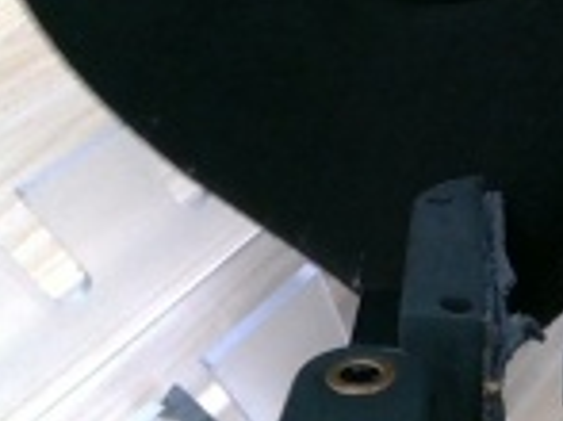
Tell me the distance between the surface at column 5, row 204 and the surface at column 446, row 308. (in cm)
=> 14.2 centimetres.
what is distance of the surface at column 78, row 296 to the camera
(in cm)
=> 22.6 centimetres.
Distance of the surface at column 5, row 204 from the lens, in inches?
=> 7.9 inches.
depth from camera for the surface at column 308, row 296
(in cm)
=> 17.5 centimetres.
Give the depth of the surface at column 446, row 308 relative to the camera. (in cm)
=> 7.9 centimetres.
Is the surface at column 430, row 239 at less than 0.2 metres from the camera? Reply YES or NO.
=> YES.
